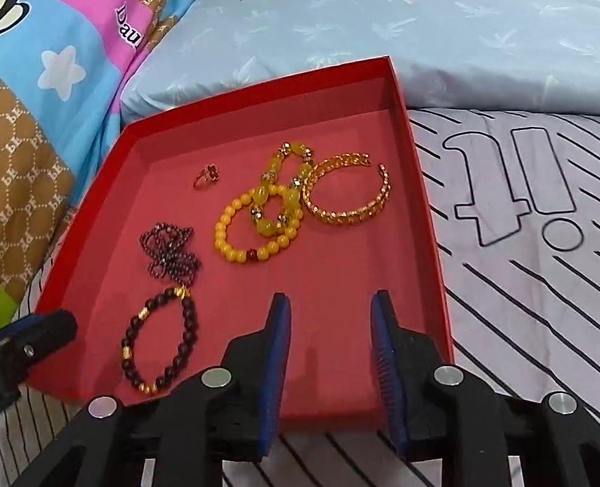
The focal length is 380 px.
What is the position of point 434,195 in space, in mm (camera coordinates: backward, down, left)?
(-225, -29, -83)

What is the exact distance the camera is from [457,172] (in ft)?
0.752

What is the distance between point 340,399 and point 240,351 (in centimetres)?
9.7

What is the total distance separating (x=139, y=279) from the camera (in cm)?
25.9

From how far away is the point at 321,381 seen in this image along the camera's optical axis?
0.179 m

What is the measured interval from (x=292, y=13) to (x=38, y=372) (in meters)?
0.431

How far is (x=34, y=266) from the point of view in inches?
12.35

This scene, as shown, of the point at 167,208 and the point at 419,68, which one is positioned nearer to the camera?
the point at 419,68

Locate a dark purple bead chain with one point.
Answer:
(168,257)

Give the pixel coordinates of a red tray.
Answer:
[422,229]

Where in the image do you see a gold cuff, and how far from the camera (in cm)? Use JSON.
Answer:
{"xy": [349, 195], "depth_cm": 24.5}

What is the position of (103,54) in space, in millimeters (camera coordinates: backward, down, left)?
(-379, -223, 246)

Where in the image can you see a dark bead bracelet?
(159, 341)

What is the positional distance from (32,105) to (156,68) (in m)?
0.164

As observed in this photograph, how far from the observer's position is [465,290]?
0.182 meters

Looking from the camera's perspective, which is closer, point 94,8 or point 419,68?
point 419,68

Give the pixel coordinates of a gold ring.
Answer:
[206, 175]

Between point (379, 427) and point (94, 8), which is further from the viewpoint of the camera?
point (94, 8)

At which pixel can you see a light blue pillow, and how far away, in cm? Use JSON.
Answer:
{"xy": [542, 2], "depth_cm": 27.8}

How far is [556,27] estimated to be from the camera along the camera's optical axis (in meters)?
0.246

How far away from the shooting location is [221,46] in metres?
0.380

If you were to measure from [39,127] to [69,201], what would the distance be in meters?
0.087

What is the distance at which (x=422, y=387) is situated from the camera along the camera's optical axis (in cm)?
7.8
